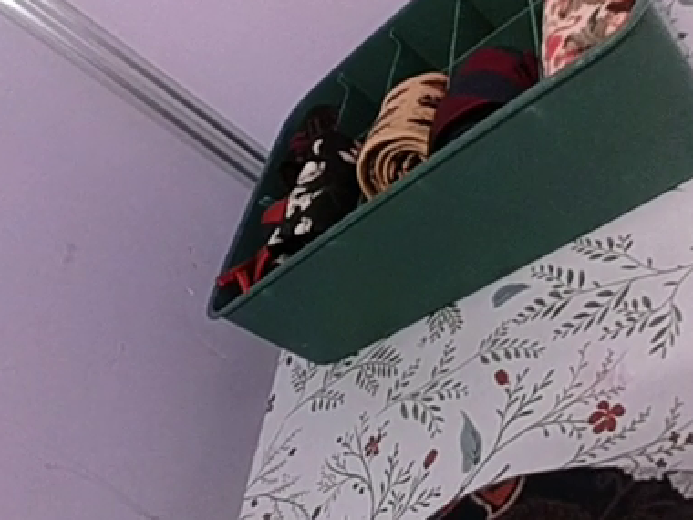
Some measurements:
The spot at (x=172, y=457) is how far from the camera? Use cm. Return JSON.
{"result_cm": 44.3}
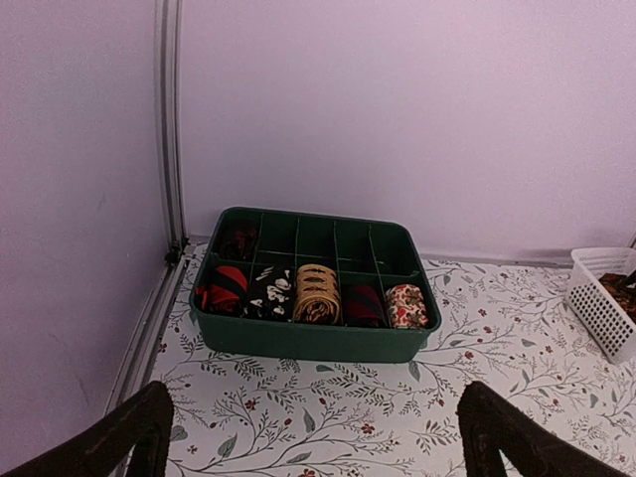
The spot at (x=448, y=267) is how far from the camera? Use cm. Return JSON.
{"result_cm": 61.8}
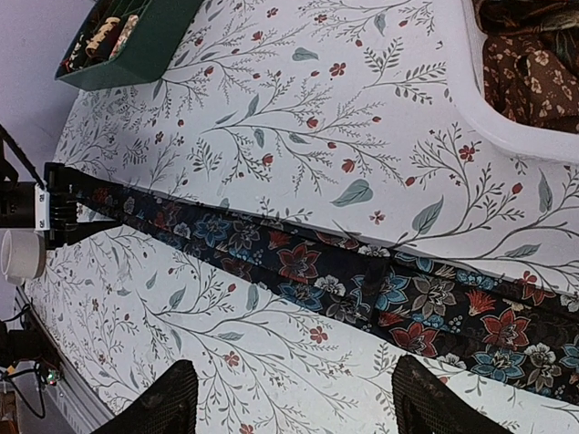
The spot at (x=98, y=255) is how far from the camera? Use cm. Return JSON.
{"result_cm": 38.2}
